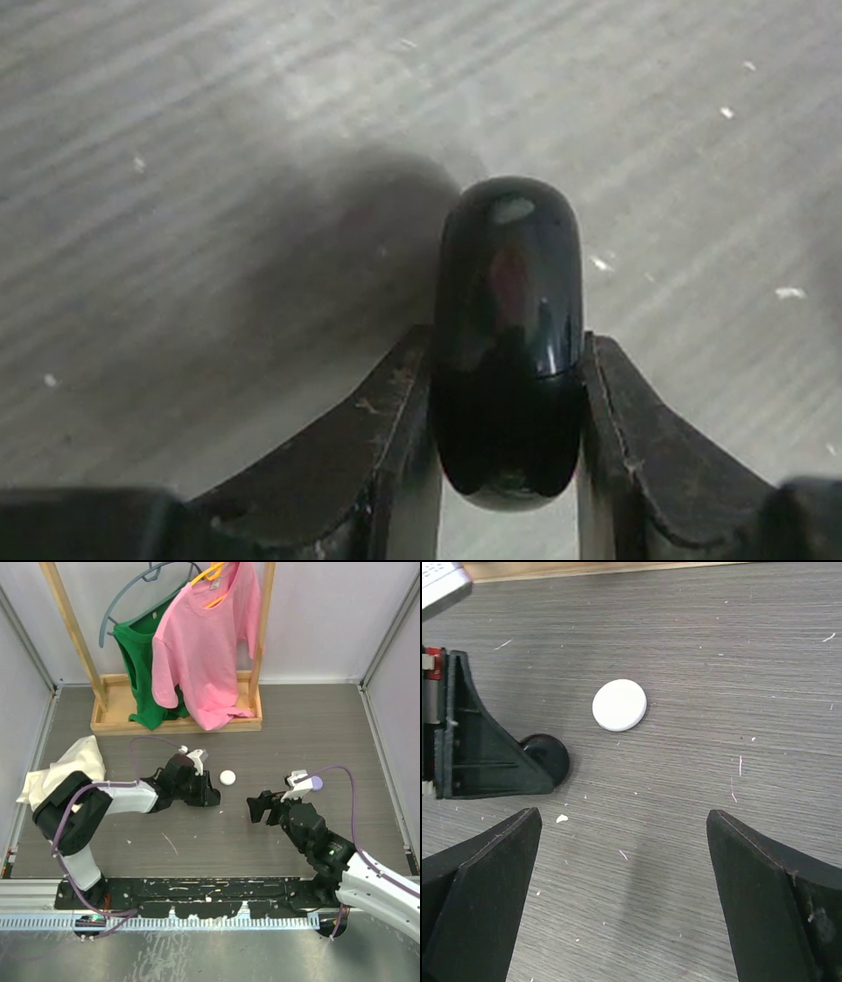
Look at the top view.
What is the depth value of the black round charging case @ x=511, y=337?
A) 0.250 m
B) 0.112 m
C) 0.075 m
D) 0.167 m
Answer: B)
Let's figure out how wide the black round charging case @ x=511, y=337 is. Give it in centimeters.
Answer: 2.0 cm.
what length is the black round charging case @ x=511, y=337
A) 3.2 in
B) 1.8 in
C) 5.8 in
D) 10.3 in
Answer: B)
